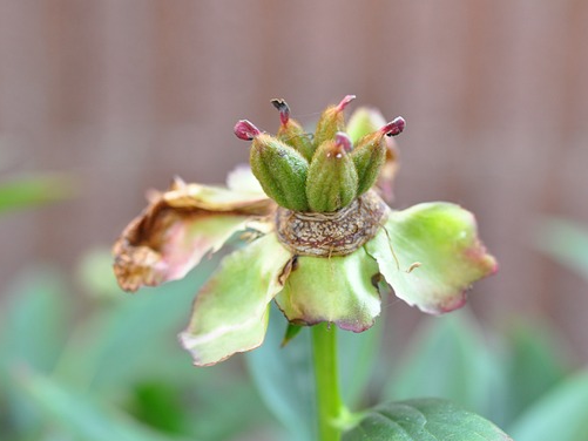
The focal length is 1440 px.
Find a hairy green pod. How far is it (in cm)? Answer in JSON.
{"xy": [331, 177], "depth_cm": 24.1}
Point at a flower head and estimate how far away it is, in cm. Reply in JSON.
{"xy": [303, 236], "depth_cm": 25.1}
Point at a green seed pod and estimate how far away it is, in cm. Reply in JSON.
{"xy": [276, 167], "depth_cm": 24.3}
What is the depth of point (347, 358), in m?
0.352
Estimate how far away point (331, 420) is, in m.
0.269
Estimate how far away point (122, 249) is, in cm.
26.5
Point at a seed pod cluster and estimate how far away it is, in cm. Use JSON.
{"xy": [317, 158], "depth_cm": 24.0}
